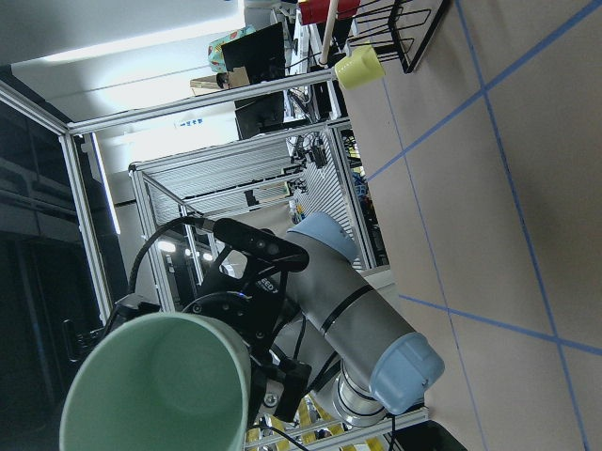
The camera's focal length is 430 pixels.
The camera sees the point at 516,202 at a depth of 67.2cm.
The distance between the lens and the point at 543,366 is 71.8cm.
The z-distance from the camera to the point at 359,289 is 44.8cm.
